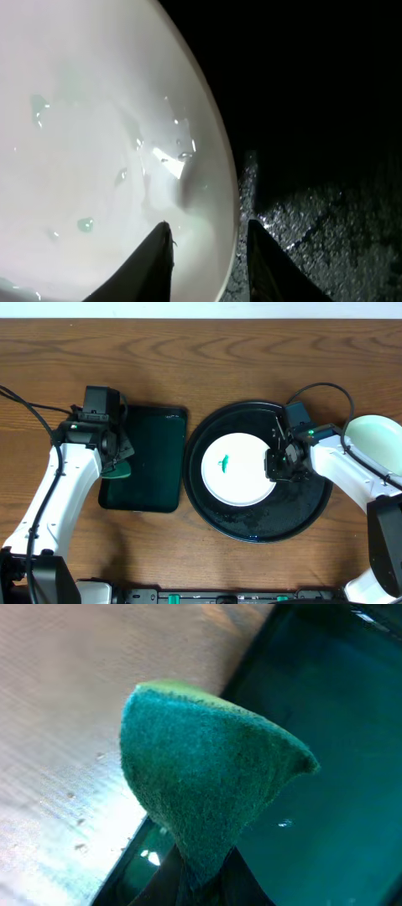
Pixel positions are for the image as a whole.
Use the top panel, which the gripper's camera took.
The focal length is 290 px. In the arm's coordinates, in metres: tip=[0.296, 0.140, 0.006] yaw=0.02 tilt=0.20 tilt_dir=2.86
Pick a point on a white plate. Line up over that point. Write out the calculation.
White plate: at (54, 112)
Spot straight below the gripper: (209, 223)
Error right in the image ≈ -0.058 m
Error up in the image ≈ 0.036 m
Image right, in the arm's axes = (cos(yaw), sin(yaw)) = (cos(0.02), sin(0.02)) = (1.000, 0.020)
Image up, in the arm's axes = (-sin(yaw), cos(yaw)) = (-0.020, 1.000)
Move = error right × image right + error up × image up = -0.058 × (1.000, 0.020) + 0.036 × (-0.020, 1.000) = (-0.059, 0.035) m
New position = tip + move = (0.296, 0.140) + (-0.059, 0.035) = (0.237, 0.175) m
Length of the move = √((-0.059)² + 0.035²) = 0.069 m
Lined up before the move (within 0.02 m)? 0.069 ≥ 0.02, so no
